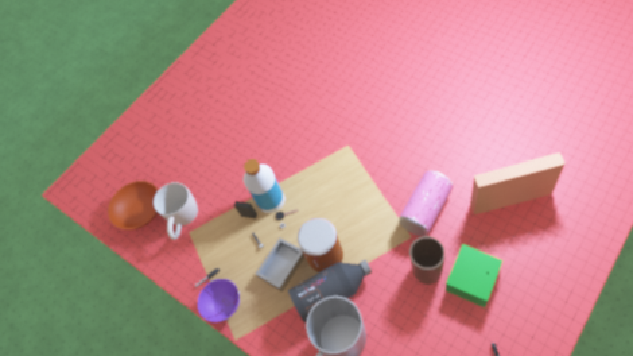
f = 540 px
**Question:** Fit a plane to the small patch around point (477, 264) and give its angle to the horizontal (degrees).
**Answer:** around 0°

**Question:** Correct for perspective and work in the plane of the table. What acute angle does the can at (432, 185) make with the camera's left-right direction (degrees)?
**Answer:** around 58°

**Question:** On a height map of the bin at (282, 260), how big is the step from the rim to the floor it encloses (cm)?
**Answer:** around 2.0 cm

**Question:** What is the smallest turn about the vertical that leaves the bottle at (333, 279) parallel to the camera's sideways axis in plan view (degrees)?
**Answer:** around 26°

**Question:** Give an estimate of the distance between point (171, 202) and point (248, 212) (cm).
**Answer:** around 19.2 cm

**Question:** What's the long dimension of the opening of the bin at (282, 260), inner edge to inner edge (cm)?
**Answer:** around 7.6 cm

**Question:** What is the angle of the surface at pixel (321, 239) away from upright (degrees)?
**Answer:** around 90°

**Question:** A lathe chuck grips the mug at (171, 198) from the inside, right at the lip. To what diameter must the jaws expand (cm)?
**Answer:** around 7.3 cm

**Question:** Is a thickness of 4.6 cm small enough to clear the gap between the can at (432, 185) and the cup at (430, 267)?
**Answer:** no

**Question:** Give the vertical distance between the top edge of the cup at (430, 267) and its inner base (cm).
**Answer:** around 9.1 cm

